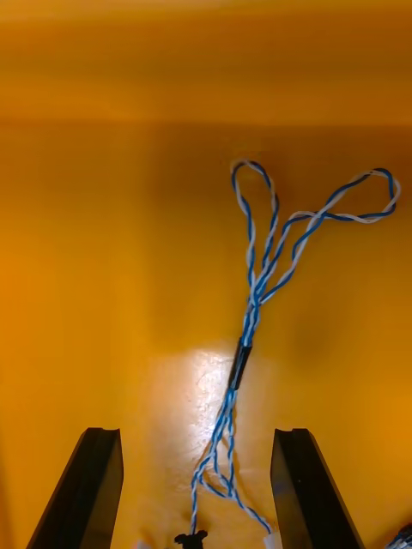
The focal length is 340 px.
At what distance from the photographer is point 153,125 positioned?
11.7cm

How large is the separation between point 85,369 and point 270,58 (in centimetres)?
13.9

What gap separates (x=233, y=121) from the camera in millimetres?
112

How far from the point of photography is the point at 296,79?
0.345ft

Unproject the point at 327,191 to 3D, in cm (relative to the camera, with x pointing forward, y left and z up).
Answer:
(11.1, -4.2, 2.7)

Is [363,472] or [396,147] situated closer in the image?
[396,147]

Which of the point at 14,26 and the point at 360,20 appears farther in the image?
the point at 14,26

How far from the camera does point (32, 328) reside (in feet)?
0.49

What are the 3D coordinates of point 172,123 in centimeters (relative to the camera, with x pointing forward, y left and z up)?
(11.6, 0.9, 5.2)

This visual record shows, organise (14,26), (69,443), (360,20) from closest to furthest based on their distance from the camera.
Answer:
(360,20) < (14,26) < (69,443)

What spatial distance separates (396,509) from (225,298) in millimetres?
109

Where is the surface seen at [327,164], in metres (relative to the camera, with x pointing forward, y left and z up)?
(0.108, -0.041, 0.035)

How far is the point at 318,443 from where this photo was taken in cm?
13.3

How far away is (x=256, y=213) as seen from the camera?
117 mm

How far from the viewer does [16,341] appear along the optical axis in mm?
153

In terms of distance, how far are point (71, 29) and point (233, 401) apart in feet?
0.49

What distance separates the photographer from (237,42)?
107 millimetres

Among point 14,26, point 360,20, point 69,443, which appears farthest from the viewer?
point 69,443

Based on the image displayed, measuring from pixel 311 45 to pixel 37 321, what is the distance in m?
0.15

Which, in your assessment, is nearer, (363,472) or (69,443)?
(363,472)

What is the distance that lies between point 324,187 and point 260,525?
0.15 m

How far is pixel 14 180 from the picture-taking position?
0.13 m

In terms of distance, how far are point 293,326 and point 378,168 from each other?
0.06 m
